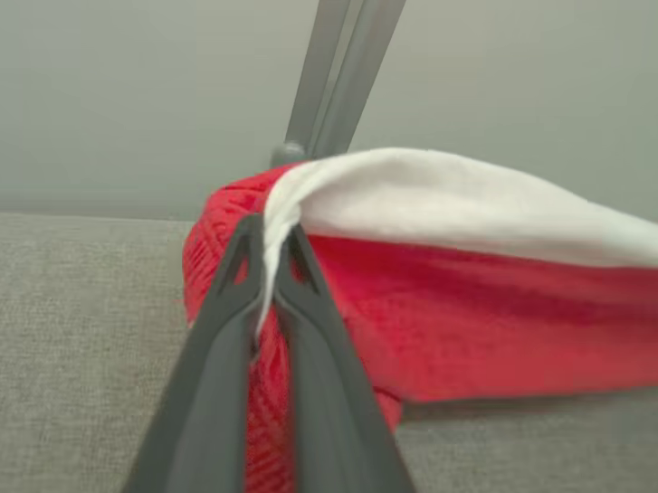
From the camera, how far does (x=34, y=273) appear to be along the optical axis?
178 mm

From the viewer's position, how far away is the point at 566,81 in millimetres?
500

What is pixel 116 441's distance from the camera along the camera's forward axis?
14.0 cm

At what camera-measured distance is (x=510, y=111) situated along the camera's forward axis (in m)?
0.52

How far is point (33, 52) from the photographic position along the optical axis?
0.36 meters

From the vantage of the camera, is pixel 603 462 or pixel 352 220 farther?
pixel 603 462

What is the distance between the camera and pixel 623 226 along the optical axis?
0.13 meters

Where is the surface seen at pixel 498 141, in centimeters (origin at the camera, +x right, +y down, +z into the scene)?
(19.6, -12.4, 54.4)

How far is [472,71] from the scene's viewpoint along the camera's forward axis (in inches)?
18.51

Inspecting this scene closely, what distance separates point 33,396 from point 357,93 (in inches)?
16.26

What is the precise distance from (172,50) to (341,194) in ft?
1.21

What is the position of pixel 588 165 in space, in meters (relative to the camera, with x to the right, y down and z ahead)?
(0.321, -0.104, 0.597)

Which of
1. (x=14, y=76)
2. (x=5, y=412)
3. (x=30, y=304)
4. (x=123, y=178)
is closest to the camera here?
(x=5, y=412)

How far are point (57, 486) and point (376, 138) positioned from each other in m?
0.45

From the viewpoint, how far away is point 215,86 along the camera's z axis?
0.43 m

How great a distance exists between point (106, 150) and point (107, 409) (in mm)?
387

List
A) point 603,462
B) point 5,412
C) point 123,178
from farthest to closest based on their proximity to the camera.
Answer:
point 123,178
point 603,462
point 5,412

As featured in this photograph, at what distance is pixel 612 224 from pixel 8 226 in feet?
0.80

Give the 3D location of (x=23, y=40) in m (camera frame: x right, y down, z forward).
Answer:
(-0.282, -0.191, 0.352)

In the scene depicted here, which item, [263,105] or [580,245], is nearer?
[580,245]

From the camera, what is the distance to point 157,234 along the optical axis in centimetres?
22.2

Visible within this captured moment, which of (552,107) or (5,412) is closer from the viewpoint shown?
(5,412)

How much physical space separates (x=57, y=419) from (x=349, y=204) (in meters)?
0.12
